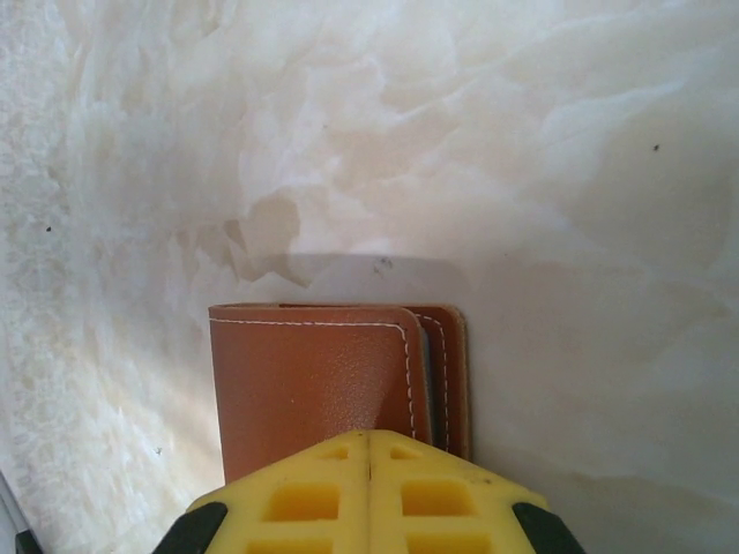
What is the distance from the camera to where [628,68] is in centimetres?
7.3

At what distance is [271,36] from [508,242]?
3.77 inches

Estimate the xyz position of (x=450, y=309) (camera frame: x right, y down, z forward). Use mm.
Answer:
(17, 6, 95)

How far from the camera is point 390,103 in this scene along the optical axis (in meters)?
0.10

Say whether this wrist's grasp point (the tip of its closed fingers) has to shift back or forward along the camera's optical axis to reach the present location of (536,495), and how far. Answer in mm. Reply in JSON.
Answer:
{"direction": "back", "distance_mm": 28}

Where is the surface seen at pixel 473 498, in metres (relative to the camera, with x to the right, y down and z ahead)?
(0.015, 0.032, 0.066)

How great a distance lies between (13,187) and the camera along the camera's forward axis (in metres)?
0.36

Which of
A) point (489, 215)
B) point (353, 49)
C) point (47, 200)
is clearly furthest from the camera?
point (47, 200)

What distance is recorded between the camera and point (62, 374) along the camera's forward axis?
30.4 cm

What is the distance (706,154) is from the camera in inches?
2.64

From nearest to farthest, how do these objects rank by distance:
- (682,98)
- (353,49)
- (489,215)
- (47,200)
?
(682,98)
(489,215)
(353,49)
(47,200)

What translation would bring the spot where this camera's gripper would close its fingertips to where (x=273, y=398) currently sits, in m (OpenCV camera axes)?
(-0.026, -0.005, 0.026)

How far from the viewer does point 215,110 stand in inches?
6.12

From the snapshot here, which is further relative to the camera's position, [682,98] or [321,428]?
[321,428]

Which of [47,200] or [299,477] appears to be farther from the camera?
[47,200]

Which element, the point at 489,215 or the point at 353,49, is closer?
the point at 489,215

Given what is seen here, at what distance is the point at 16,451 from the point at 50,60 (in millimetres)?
360

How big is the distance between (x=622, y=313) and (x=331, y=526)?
57mm

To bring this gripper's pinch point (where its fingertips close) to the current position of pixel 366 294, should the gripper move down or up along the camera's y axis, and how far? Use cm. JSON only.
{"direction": "up", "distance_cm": 3.2}

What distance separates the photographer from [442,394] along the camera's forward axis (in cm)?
9.3

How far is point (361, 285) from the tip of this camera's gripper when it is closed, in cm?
4.1

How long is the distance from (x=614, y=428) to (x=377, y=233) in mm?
64

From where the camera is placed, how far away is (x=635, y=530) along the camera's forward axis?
7.7 centimetres

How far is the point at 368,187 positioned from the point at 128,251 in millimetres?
153

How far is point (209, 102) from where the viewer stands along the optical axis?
157 millimetres

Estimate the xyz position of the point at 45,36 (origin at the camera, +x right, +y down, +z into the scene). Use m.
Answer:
(-0.200, -0.152, 0.278)

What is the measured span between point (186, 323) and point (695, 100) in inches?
6.74
